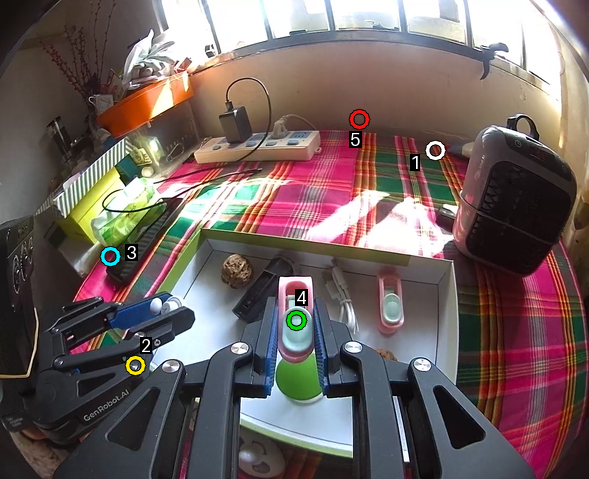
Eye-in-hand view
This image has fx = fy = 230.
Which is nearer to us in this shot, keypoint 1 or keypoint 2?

keypoint 2

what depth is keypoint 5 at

40.5 cm

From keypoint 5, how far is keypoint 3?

54.3 cm

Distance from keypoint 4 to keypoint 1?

39.8 cm

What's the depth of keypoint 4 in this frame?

10.8 cm

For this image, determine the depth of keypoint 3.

29.1 cm

